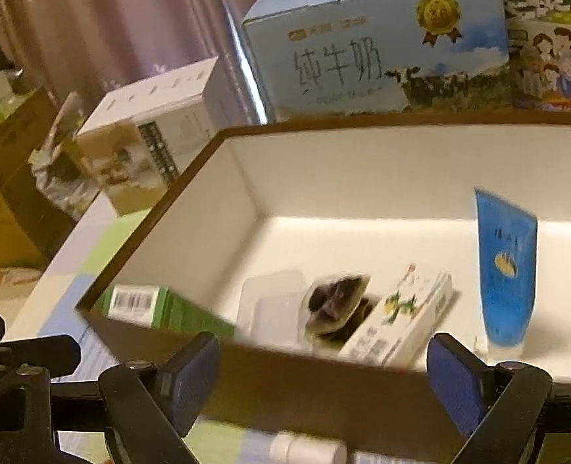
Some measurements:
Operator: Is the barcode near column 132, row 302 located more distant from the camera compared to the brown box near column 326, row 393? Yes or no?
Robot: Yes
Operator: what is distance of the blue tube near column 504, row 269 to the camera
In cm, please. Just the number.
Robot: 28.0
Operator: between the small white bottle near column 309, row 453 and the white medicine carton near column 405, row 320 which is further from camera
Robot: white medicine carton
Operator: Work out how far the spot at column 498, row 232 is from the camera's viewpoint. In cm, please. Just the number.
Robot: 26.9
